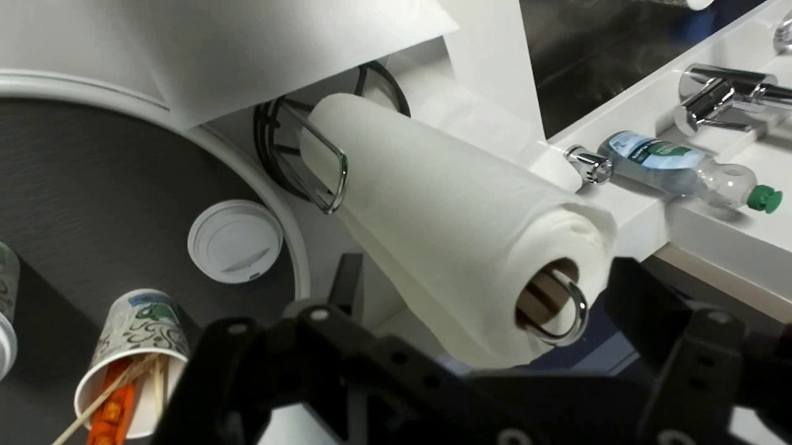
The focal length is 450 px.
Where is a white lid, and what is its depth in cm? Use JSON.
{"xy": [236, 240], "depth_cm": 45.4}
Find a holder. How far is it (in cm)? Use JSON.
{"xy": [265, 139], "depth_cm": 44.7}
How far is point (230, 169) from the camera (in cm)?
43.5
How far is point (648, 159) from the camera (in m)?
0.627
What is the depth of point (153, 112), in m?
0.382
